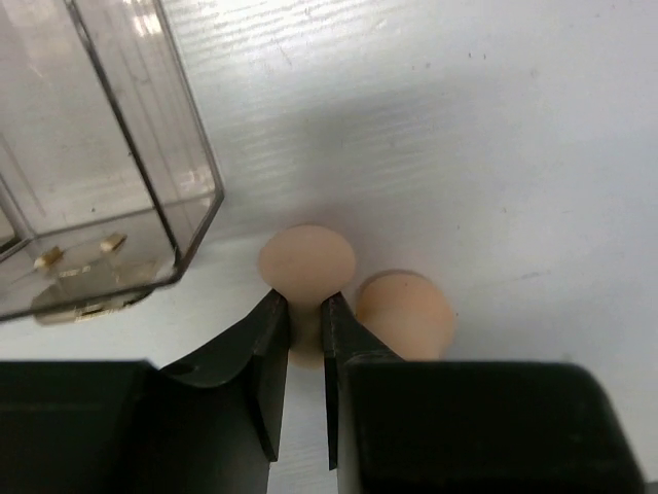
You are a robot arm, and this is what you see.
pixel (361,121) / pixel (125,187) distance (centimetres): 8.9
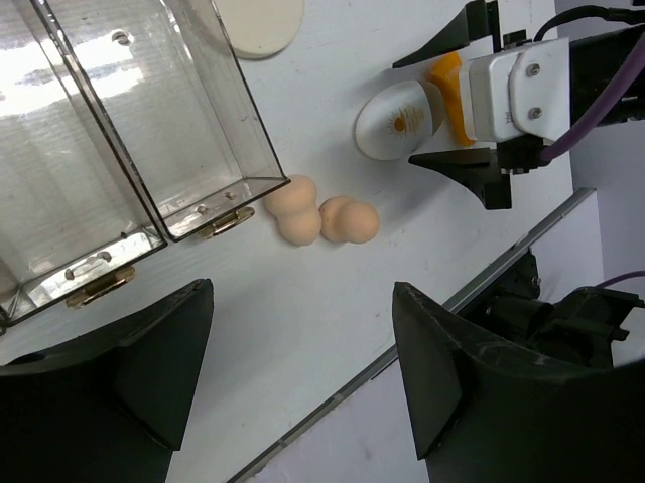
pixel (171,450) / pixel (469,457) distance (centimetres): 8.0
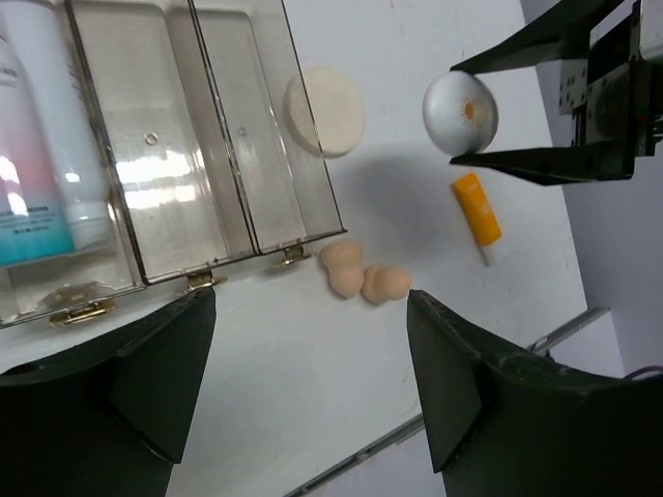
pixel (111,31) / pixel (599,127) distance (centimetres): 35.4
